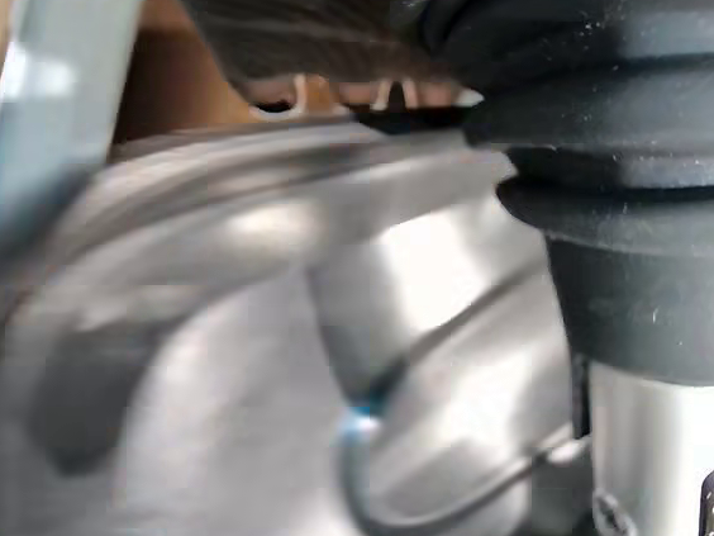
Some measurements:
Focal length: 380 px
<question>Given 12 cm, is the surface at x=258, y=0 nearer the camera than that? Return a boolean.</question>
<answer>true</answer>
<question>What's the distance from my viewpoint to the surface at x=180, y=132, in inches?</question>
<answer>5.3 in</answer>
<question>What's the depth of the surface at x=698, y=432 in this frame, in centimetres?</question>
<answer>7.7 cm</answer>
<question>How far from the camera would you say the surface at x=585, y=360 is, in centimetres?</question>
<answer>8.8 cm</answer>
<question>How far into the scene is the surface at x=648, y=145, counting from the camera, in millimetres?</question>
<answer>48 mm</answer>
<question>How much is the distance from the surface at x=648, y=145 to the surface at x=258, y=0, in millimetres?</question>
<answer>73 mm</answer>
